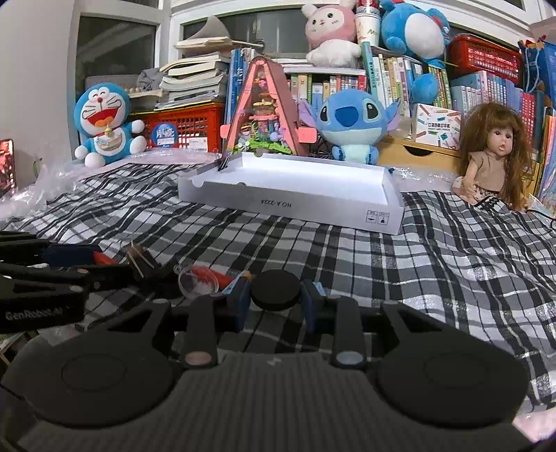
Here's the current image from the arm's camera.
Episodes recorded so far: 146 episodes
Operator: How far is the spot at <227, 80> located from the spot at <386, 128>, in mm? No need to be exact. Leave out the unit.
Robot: 416
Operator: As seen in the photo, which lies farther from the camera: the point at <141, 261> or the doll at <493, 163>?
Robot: doll
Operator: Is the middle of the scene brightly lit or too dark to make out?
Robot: Brightly lit
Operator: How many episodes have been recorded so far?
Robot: 146 episodes
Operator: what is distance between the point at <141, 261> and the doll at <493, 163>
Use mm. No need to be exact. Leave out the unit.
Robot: 617
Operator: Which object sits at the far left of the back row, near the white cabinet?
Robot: It is a blue and white Doraemon figure.
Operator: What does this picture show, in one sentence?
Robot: A black robot gripper reaches over a table with a dark checked cloth, where a white box-like tray stands in front of plush toys, a doll and rows of books.
